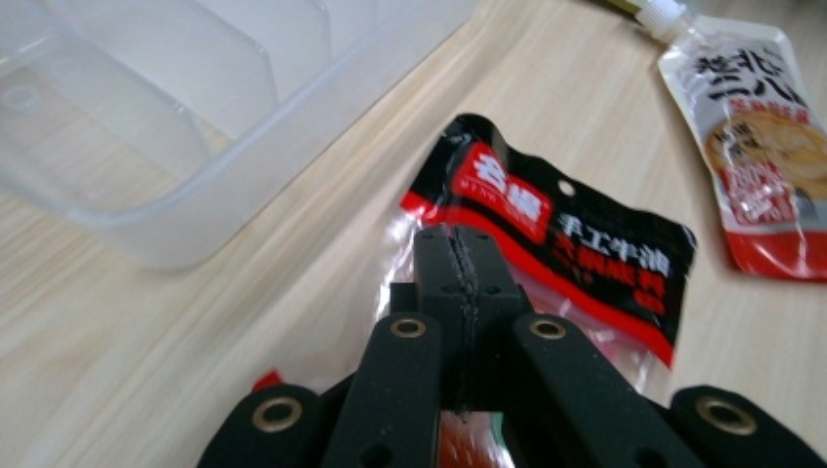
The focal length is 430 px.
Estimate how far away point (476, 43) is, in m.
0.225
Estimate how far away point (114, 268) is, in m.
0.146
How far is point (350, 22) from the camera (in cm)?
21.7
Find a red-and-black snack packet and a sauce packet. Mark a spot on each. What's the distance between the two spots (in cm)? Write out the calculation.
Red-and-black snack packet: pixel (603, 250), depth ≈ 16.8 cm
Sauce packet: pixel (728, 65), depth ≈ 22.0 cm
Offset in the image plane ≈ 13.0 cm
Depth offset = 22.0 - 16.8 = 5.2 cm
Total distance = √(offset in the image plane² + depth offset²) = √(13.0² + 5.2²) = 14.0 cm
